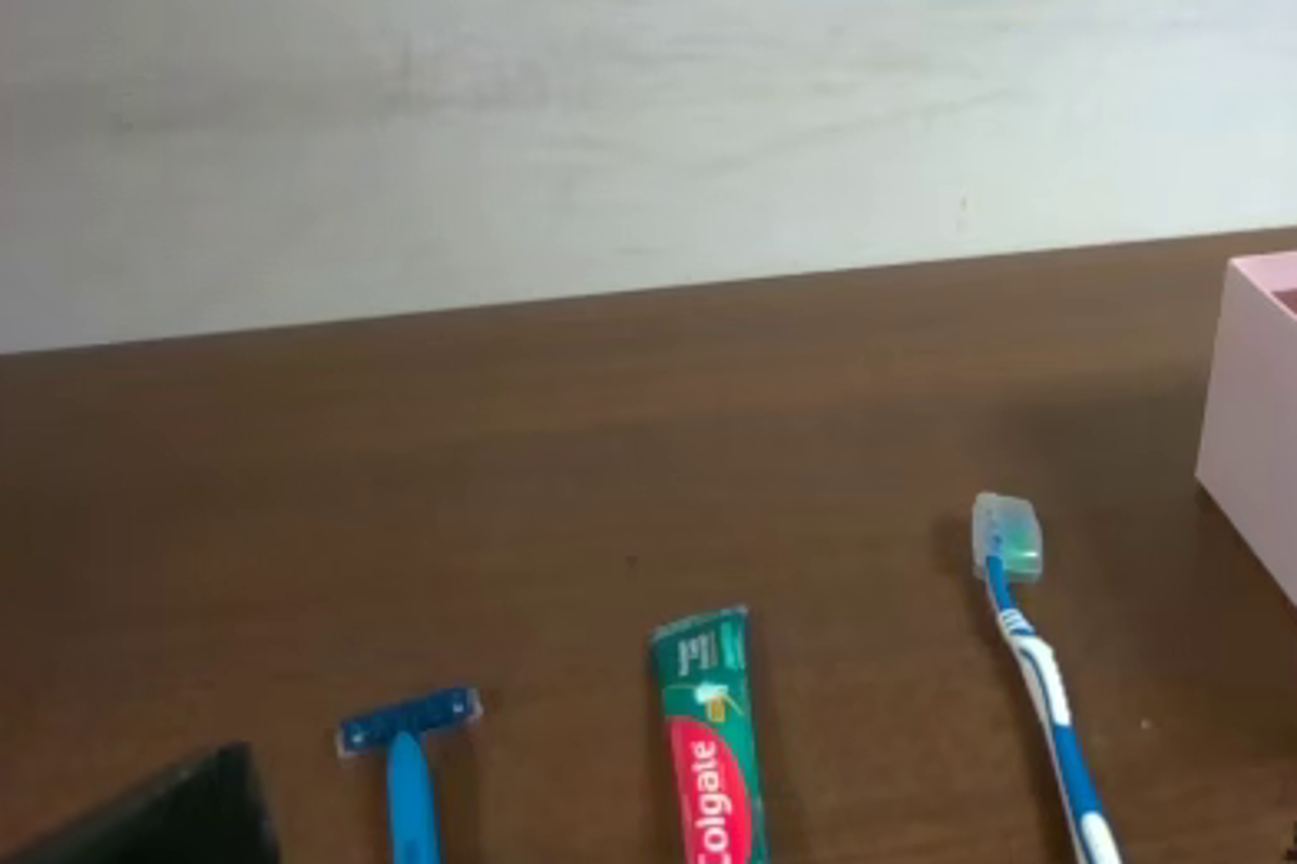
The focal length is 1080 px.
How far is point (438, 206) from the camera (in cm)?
60.4
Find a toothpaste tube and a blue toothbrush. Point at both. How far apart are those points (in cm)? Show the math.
Toothpaste tube: at (699, 647), depth ≈ 32.4 cm
Blue toothbrush: at (1007, 528), depth ≈ 37.3 cm
Offset across the image ≈ 10.7 cm
Depth offset = 37.3 - 32.4 = 4.9 cm
Straight-line distance = √(offset across the image² + depth offset²) = √(10.7² + 4.9²) = 11.8 cm
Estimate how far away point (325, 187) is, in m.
0.593
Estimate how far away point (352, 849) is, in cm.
29.6
